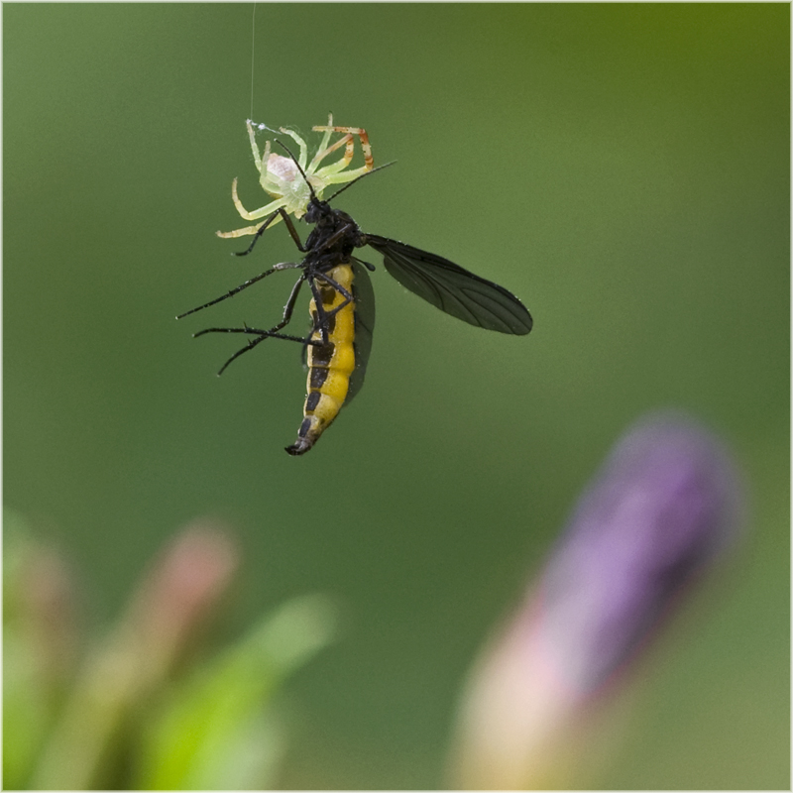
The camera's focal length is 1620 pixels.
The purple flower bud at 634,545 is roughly 0.005 m across.
